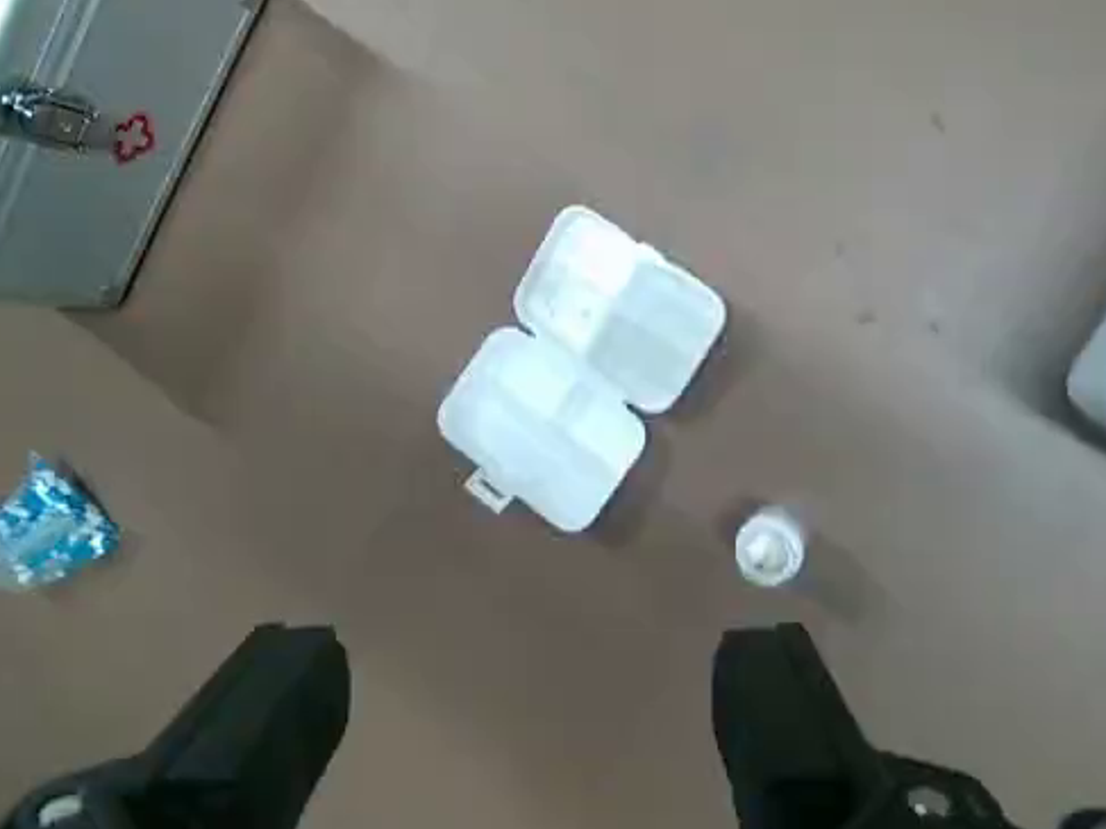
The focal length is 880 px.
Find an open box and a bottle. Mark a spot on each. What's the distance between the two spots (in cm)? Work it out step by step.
Open box: pixel (584, 373), depth ~ 48.5 cm
Bottle: pixel (768, 543), depth ~ 42.7 cm
Gap across the image ~ 12.2 cm
Depth gap = 48.5 - 42.7 = 5.8 cm
Straight-line distance = sqrt(gap across the image**2 + depth gap**2) = sqrt(12.2**2 + 5.8**2) = 13.5 cm
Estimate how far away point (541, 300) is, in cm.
49.3
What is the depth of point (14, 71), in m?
0.448
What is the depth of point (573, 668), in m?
0.505
